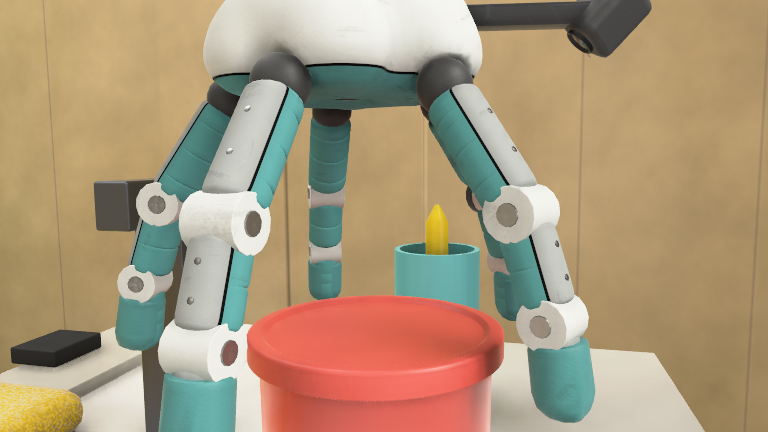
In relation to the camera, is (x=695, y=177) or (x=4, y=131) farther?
(x=4, y=131)

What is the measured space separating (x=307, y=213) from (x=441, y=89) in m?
0.84

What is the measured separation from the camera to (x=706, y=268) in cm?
85.6

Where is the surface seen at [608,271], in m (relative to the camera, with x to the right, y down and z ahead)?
(0.355, 0.088, 0.891)

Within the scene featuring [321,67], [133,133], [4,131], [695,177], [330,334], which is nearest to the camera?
[321,67]

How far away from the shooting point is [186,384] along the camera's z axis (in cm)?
13.8

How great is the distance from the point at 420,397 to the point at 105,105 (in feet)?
3.62

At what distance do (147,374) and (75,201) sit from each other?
0.88m

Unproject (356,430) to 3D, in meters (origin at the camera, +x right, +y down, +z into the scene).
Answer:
(-0.008, 0.065, 0.171)

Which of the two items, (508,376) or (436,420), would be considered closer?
(436,420)

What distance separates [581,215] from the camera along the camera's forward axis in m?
0.89

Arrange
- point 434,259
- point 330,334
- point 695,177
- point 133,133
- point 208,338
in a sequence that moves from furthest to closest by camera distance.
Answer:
point 133,133 > point 695,177 > point 434,259 > point 330,334 > point 208,338

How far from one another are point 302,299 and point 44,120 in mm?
638

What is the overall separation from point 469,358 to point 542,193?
5.6 centimetres

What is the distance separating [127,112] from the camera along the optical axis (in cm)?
107.7

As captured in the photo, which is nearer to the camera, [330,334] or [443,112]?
[443,112]

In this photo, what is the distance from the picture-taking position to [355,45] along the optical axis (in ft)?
0.55

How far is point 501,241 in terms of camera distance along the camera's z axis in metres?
0.17

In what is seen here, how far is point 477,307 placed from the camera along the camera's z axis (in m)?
0.44

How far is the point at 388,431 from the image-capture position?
17.1 cm

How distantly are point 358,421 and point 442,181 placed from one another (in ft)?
2.58

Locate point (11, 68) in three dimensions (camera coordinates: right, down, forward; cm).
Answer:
(-74.8, -29.6, 113.3)

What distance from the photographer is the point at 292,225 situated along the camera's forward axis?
1016mm
